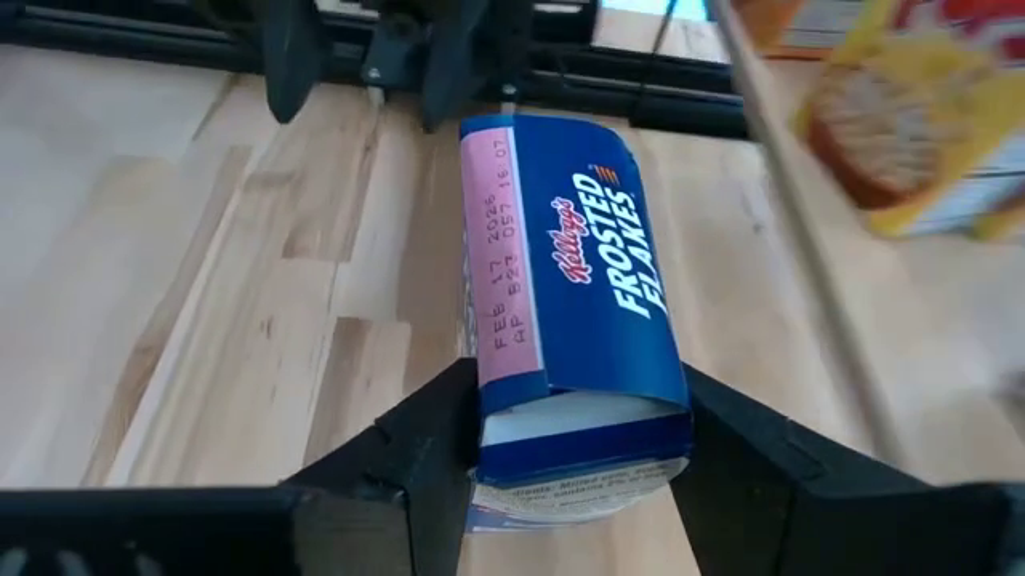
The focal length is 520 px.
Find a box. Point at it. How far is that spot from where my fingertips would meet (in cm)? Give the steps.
Where the fingertips would meet: at (574, 377), depth ≈ 10.9 cm
Box: at (585, 400), depth ≈ 8.2 cm
Ahead = object depth − fingertip depth = 8.2 − 10.9 = -2.7 cm
Right of the fingertips ≈ -0.1 cm
Down from the fingertips ≈ -0.1 cm
Distance = √(ahead² + right² + down²) = √((-2.7)² + (-0.1)² + (-0.1)²) = 2.7 cm
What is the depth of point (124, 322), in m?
0.292
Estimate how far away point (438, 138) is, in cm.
41.2
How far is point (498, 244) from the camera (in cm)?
9.5
